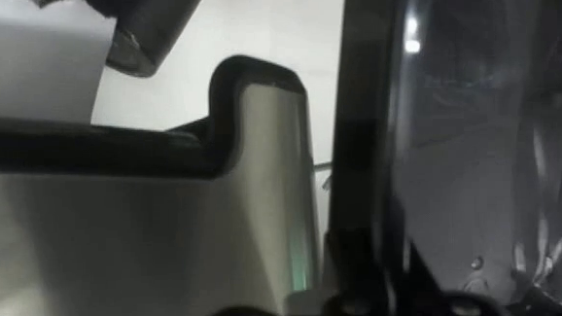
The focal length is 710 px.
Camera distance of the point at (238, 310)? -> The camera is 4.8 inches from the point at (238, 310).
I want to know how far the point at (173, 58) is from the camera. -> The point at (173, 58) sits about 19.7 inches away.
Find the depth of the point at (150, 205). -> It's about 8.5 inches away.
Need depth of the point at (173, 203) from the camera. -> Looks like 8.8 inches.
